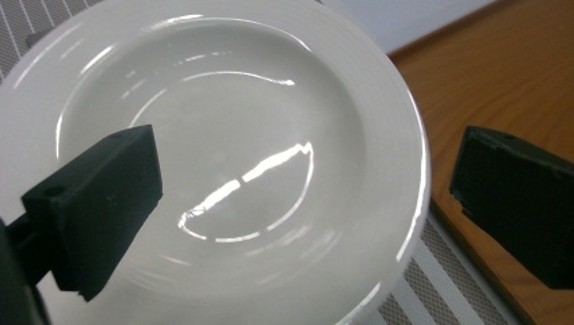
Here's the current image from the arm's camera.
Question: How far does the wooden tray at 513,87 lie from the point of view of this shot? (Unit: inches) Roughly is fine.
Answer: Maybe 9 in.

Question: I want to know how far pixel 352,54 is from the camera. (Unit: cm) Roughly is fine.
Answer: The depth is 18 cm.

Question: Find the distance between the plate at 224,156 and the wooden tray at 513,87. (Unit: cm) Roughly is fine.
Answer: The distance is about 22 cm.

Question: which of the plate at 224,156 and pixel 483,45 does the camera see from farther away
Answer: Farther: pixel 483,45

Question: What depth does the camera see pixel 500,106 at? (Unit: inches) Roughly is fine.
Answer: Maybe 8 in.

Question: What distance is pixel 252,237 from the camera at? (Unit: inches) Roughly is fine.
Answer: Pixel 252,237 sits about 6 in away.

